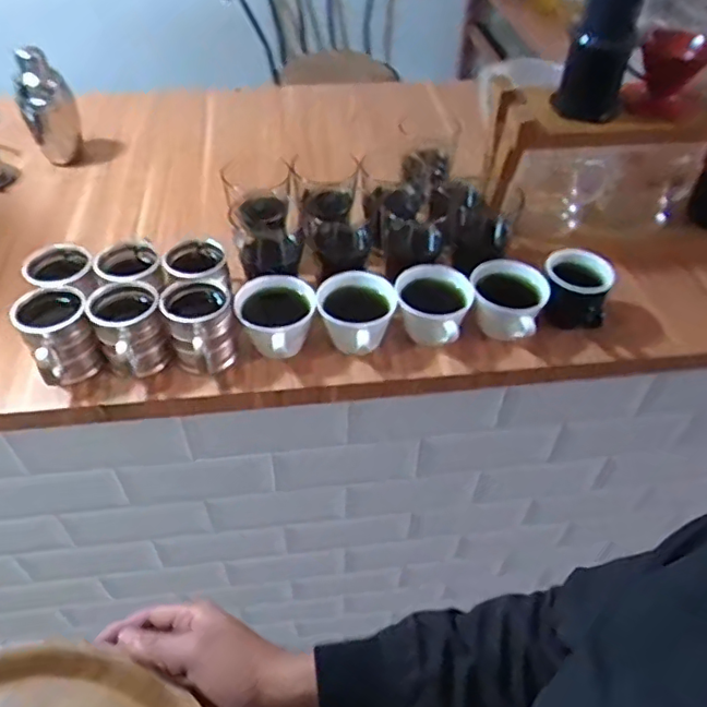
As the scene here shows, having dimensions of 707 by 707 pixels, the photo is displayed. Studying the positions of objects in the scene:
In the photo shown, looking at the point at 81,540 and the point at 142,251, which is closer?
the point at 142,251

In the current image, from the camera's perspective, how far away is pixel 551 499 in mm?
1003

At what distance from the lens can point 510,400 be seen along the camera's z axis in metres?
0.786

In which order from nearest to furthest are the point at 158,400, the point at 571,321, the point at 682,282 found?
the point at 158,400 < the point at 571,321 < the point at 682,282

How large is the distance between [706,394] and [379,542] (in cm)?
55.4

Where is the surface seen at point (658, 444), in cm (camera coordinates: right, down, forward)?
(45.3, 13.5, 90.8)

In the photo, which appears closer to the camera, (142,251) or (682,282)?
(142,251)

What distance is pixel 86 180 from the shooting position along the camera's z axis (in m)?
1.003

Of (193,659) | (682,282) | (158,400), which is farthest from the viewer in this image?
(682,282)

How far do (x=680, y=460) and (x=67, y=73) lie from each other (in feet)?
7.092

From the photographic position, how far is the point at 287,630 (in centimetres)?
124.4

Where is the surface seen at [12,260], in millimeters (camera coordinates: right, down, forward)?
(-480, -131, 861)

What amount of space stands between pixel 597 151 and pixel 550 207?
18.7 cm

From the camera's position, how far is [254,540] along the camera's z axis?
38.20 inches

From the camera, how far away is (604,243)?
0.905 m

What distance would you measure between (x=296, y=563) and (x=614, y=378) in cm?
61.4

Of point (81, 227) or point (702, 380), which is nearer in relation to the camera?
point (702, 380)

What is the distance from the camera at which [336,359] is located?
29.05 inches

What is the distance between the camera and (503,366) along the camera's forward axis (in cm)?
73.2

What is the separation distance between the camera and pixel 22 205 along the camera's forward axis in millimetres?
953

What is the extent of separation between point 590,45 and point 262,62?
4.507ft

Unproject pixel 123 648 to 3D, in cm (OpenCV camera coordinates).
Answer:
(-16.8, 21.6, 44.8)

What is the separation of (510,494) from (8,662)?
742mm
